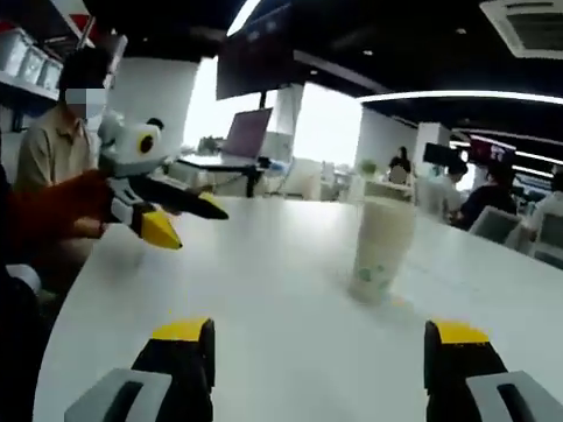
**Question:** Where along the depth axis is the surface at (326,55), counting from the camera?
**Answer:** 374.5 centimeters

**Question:** What's the depth of the surface at (133,134) in this frame?
**Answer:** 24.9 centimeters

**Question:** Could you figure out which of the surface at (125,84) and the surface at (507,86) is farther away?
**Answer:** the surface at (125,84)

**Question:** does the surface at (152,226) sit closer to the lens than the surface at (225,303) does
(yes/no)
**Answer:** yes

**Question:** depth from camera for the surface at (222,261)
**Answer:** 37.3 centimeters

**Question:** how far between the surface at (125,84) and the surface at (222,261)
**Answer:** 517.1 centimeters

**Question:** How far is the surface at (152,226) away from the surface at (133,134)?
**Answer:** 12.0 centimeters

